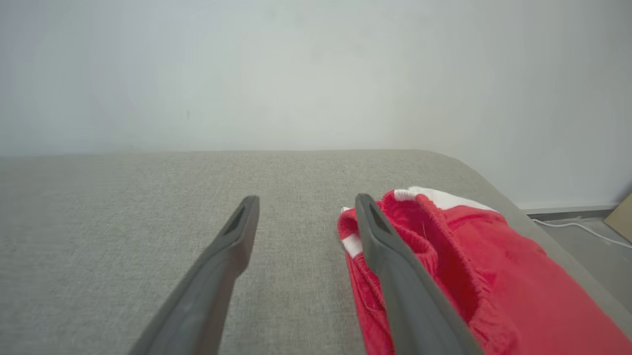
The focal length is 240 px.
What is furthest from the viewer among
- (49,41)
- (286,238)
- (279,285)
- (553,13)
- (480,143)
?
(480,143)

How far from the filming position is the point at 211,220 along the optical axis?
0.197 m

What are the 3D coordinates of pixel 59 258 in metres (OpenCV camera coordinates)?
(-0.171, 0.055, 0.154)

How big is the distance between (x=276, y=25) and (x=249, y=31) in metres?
0.043

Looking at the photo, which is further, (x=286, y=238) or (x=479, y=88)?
(x=479, y=88)

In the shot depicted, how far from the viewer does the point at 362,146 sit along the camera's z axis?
510mm

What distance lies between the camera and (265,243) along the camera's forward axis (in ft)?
0.607

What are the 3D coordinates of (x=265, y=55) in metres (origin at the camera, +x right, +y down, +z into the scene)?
(-0.081, -0.198, 0.392)

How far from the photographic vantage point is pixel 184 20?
13.84 inches

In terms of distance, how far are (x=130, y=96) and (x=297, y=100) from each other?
28.4 centimetres

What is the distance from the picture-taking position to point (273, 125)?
0.462 m

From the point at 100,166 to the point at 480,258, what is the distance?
0.358m

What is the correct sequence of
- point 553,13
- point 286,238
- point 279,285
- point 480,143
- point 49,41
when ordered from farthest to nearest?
point 480,143 → point 553,13 → point 49,41 → point 286,238 → point 279,285

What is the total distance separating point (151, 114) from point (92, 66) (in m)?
0.106

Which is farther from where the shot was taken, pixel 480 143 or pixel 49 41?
pixel 480 143

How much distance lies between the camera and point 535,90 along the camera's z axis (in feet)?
1.580

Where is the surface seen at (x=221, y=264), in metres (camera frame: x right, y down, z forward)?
(-0.027, 0.026, 0.071)

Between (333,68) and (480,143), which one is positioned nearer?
(333,68)

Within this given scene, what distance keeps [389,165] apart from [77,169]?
0.353 meters

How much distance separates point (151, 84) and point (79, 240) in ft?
1.047

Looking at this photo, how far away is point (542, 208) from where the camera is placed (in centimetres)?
70.7

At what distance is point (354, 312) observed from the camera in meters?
0.152

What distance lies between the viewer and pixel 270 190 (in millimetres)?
239
